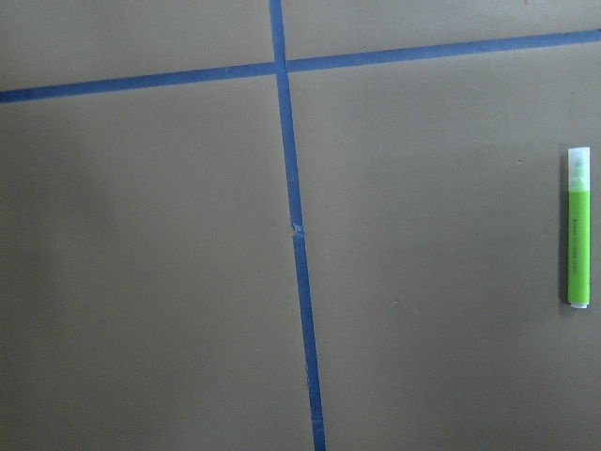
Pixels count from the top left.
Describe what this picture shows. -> A bright green pen or marker with a pale cap lies on a grey-brown surface crossed by blue lines.
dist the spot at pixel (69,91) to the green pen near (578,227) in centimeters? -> 44.0 cm
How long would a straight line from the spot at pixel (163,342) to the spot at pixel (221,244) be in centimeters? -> 9.8 cm
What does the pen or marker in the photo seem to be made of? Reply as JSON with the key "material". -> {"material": "plastic"}
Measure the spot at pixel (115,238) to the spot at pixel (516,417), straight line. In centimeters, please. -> 37.9 cm
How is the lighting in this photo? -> The lighting is rather dim, with the corners darker than the middle.
